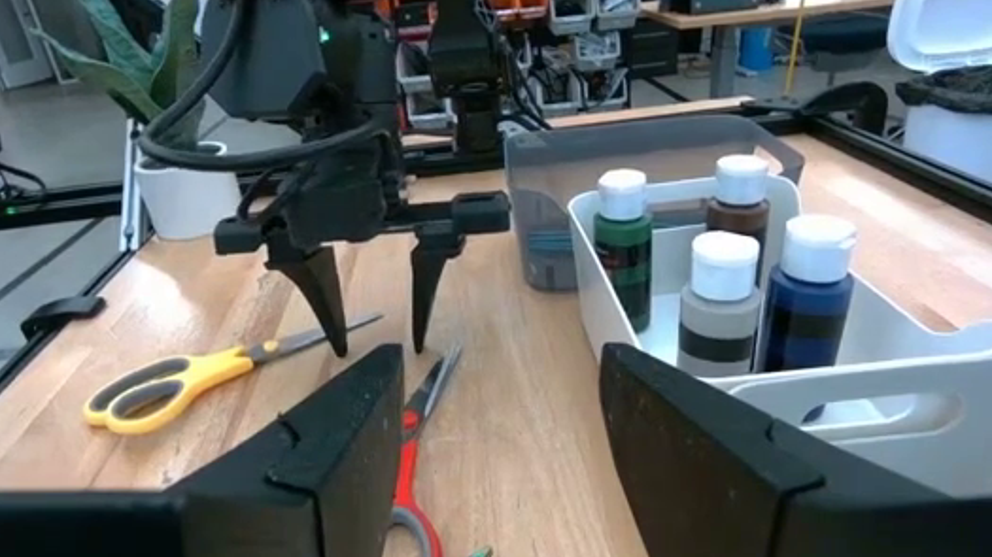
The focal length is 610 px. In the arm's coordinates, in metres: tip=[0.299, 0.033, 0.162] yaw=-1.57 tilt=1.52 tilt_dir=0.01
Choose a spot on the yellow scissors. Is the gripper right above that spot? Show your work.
Yellow scissors: pixel (142, 401)
Where the gripper would land: below the picture
Gap right in the picture: about -0.215 m
Gap up in the picture: about 0.213 m
Picture right, in the arm's axes = (cos(yaw), sin(yaw)) = (cos(-1.57), sin(-1.57)) = (0.001, -1.000)
Picture up, in the arm's axes = (-sin(yaw), cos(yaw)) = (1.000, 0.001)
Move = gap right * picture right + gap up * picture up = -0.215 * (0.001, -1.000) + 0.213 * (1.000, 0.001) = (0.213, 0.215) m
Goal = tip + move = (0.299, 0.033) + (0.213, 0.215) = (0.512, 0.248) m
Length of the move = sqrt(0.213^2 + 0.215^2) = 0.303 m
Lined up (within 0.02 m)? 0.303 >= 0.02, so no
